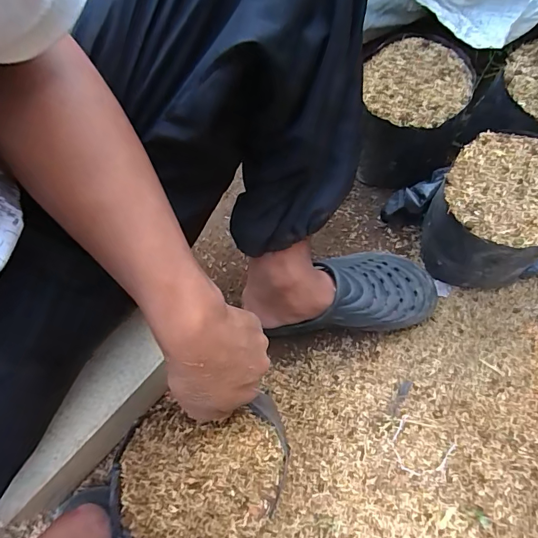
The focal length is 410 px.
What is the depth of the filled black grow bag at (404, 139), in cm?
61.5
